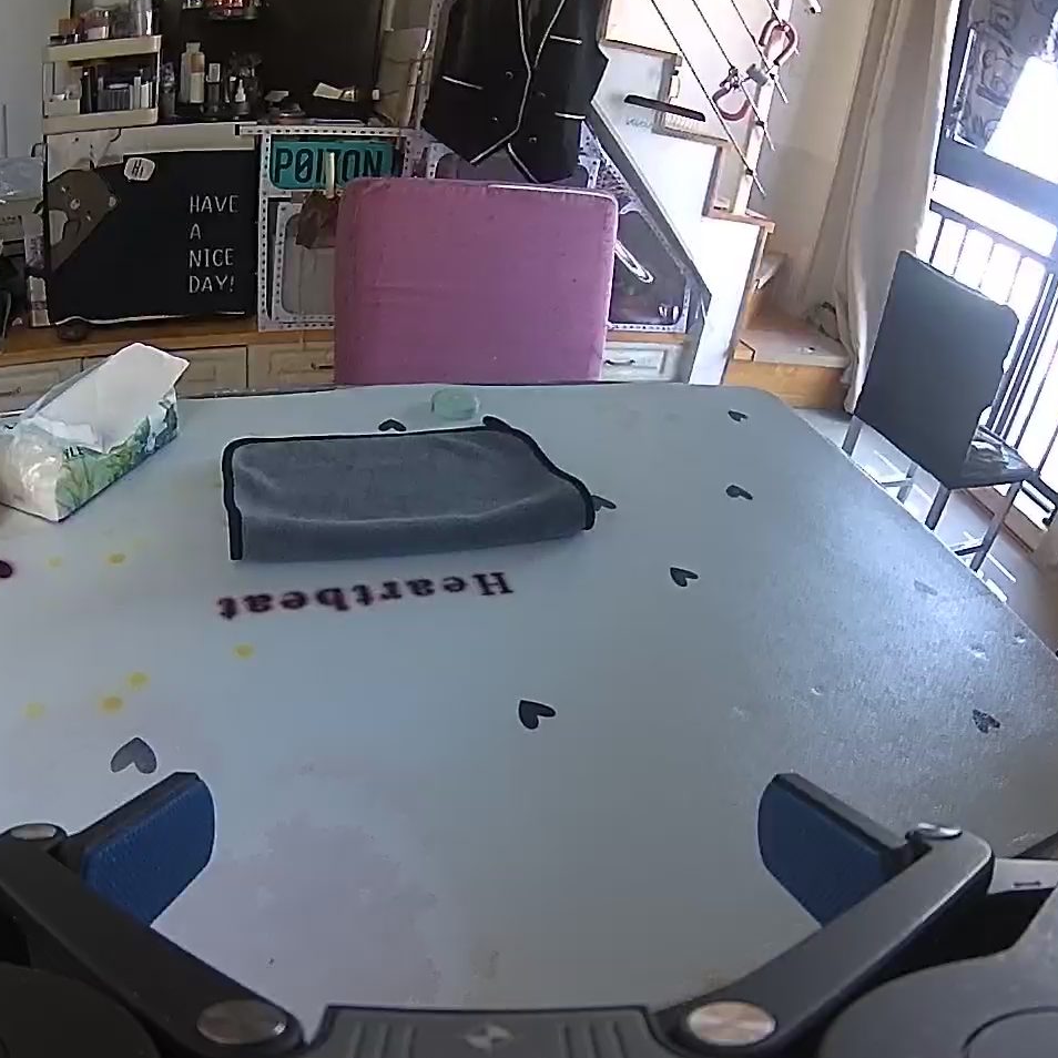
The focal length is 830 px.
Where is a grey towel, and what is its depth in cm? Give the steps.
Pixel: (399, 494)
Opposite edges: (223, 504), (568, 473)
Apparent span = sqrt((568 - 223)^2 + (504 - 473)^2) = 346 px
Actual span ≈ 29.7 cm
Depth = focal length * actual span / apparent span = 830 * 29.7 / 346 = 71.2 cm
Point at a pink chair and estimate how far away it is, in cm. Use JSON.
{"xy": [476, 283], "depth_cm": 203.3}
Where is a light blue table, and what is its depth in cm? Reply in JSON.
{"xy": [488, 722], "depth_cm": 51.7}
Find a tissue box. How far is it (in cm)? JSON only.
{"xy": [90, 433], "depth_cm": 61.8}
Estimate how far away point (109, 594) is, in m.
0.560
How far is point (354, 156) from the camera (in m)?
1.951
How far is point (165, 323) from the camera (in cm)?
215.6
